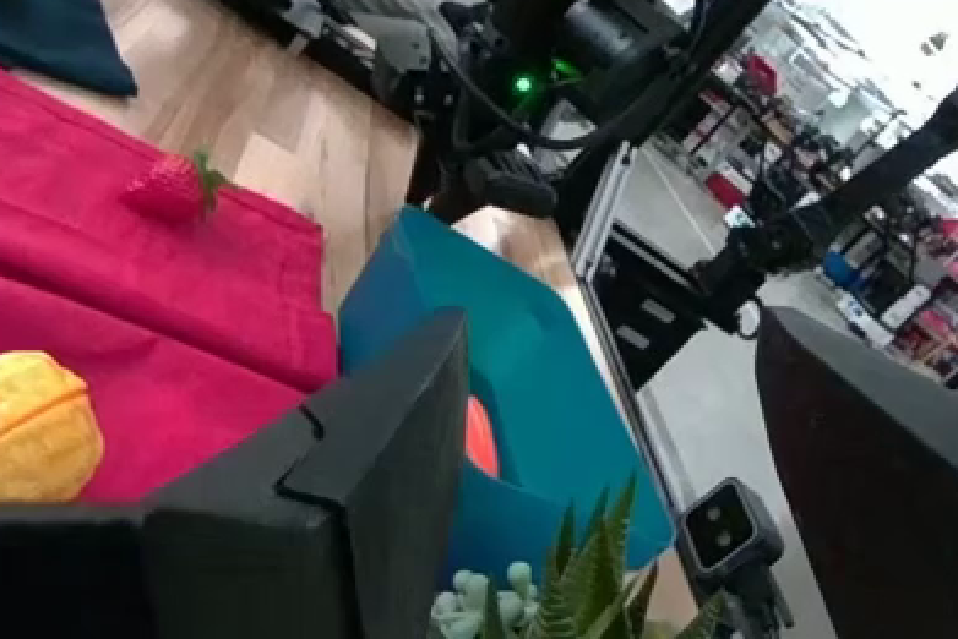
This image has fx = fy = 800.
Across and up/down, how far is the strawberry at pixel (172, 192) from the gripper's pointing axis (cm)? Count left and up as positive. (19.7, -6.7)
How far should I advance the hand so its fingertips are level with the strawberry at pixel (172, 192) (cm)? 26.7
